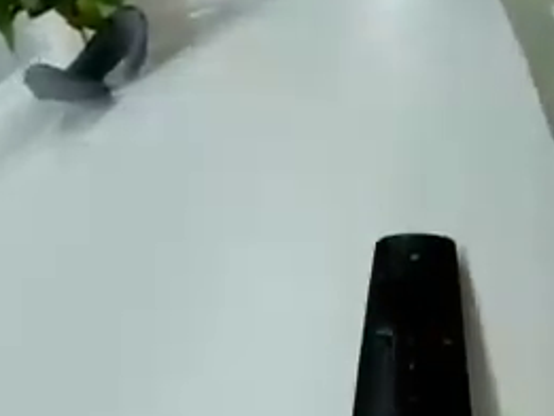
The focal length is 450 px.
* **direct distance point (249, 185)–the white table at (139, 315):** 10.6 cm.
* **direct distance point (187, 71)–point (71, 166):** 17.3 cm.
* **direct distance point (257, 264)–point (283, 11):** 46.6 cm.
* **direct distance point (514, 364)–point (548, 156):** 14.5 cm.
